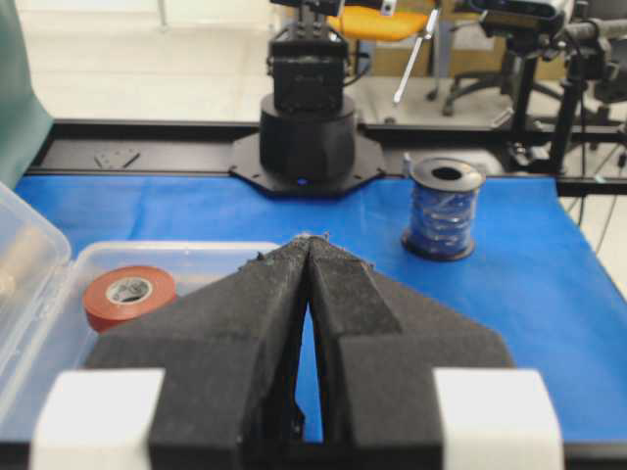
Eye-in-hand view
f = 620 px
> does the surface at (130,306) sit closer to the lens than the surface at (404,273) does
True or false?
True.
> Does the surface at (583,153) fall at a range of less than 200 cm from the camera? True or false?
True.
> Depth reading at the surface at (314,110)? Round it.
70 cm.
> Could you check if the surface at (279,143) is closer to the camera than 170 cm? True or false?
True.
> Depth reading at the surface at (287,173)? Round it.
73 cm.
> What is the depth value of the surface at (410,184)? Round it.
74 cm.
